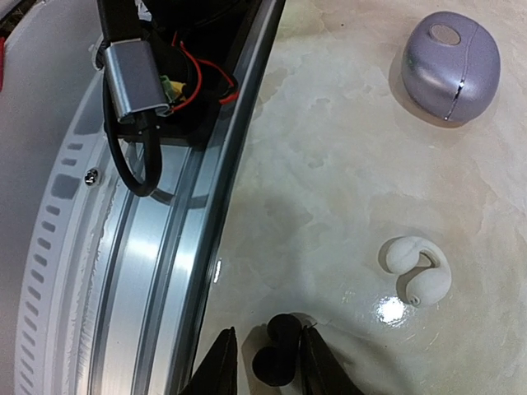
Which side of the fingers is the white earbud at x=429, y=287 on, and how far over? 2.2 inches right
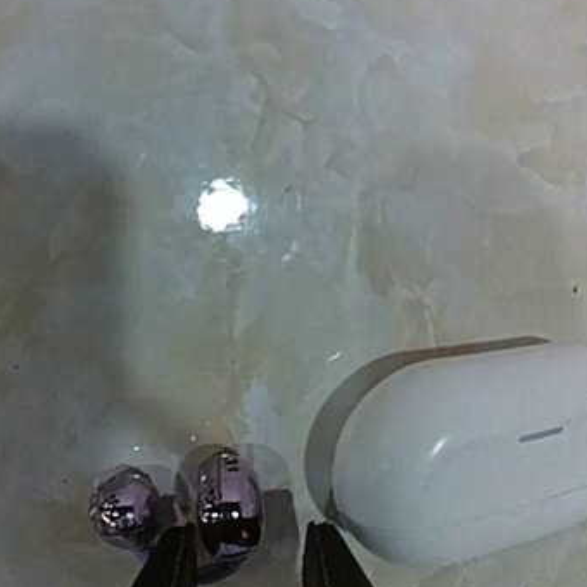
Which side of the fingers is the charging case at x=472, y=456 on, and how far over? 1.4 inches right
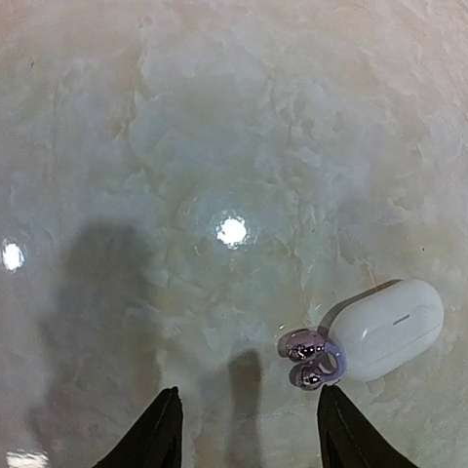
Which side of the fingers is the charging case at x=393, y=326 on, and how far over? 2.6 inches right
